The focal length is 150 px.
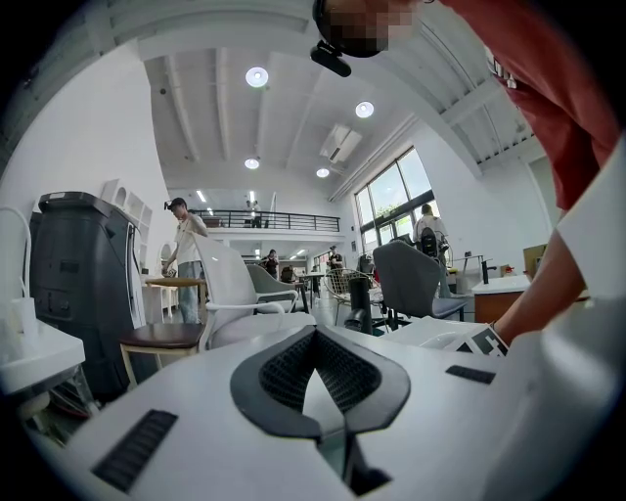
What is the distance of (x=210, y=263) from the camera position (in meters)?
0.563

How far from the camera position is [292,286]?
1081 mm

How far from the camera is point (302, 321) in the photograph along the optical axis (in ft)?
2.258

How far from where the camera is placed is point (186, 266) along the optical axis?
129.1 centimetres

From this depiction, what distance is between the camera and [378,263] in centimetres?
88.3

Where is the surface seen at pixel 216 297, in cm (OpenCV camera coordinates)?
(-37.3, 17.6, 50.4)

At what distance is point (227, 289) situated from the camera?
0.621m

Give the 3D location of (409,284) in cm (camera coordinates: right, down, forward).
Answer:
(50.6, 16.3, 67.9)

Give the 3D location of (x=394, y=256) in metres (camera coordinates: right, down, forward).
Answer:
(0.444, 0.021, 0.733)

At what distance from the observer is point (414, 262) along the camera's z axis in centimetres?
63.4

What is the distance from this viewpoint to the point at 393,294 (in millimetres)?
812

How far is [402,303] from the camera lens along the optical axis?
755 mm
